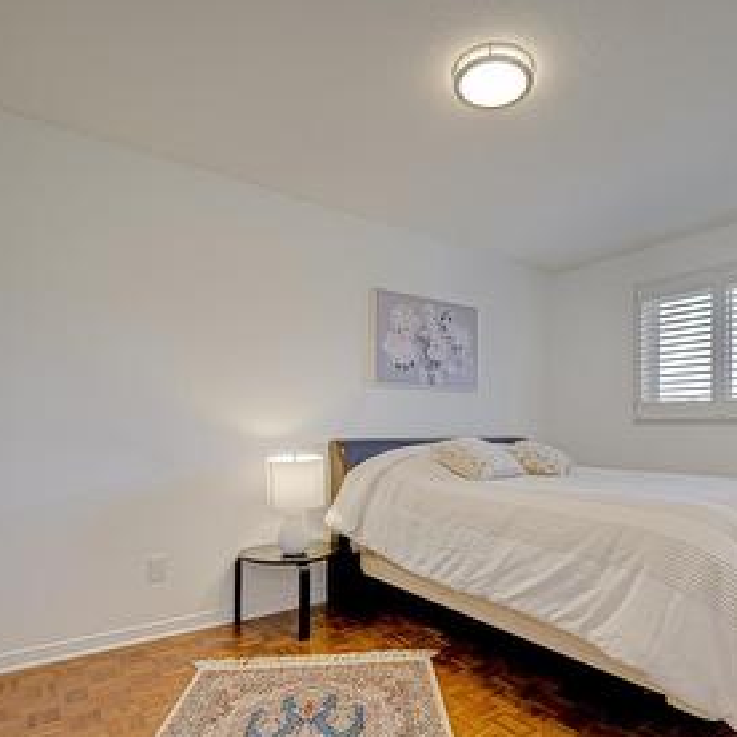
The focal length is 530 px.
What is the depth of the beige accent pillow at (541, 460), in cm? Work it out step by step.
Edges: (510, 451), (571, 466)
Real size ≈ 38.3 cm
Size in the image = √((571 - 510)² + (466 - 451)²) = 63 px
Distance = focal length × real size / size in the image = 530 × 38.3 / 63 = 322.2 cm
